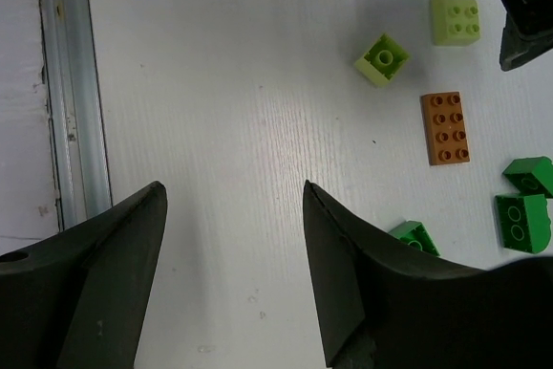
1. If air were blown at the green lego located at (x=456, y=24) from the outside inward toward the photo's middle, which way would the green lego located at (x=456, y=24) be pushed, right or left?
left
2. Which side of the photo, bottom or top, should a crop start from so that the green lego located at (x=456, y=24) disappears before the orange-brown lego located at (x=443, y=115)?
top
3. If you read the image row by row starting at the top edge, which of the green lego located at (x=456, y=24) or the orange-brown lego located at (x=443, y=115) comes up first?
the green lego
